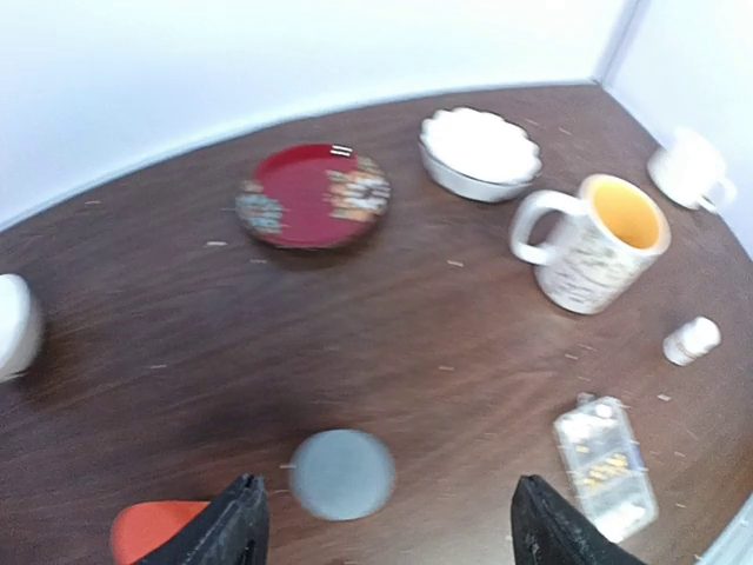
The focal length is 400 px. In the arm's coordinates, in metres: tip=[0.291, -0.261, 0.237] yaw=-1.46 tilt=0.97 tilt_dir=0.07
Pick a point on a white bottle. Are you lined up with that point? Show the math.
White bottle: pixel (699, 336)
Where the gripper would land if lowered straight down: (375, 505)
Error right in the image ≈ 0.334 m
Error up in the image ≈ 0.131 m
Image right, in the arm's axes = (cos(yaw), sin(yaw)) = (cos(-1.46), sin(-1.46)) = (0.111, -0.994)
Image up, in the arm's axes = (-sin(yaw), cos(yaw)) = (0.994, 0.111)
Move = error right × image right + error up × image up = 0.334 × (0.111, -0.994) + 0.131 × (0.994, 0.111) = (0.167, -0.317) m
New position = tip + move = (0.291, -0.261) + (0.167, -0.317) = (0.458, -0.578) m
Length of the move = √(0.167² + (-0.317)²) = 0.358 m
Lined up (within 0.02 m)? 0.358 ≥ 0.02, so no
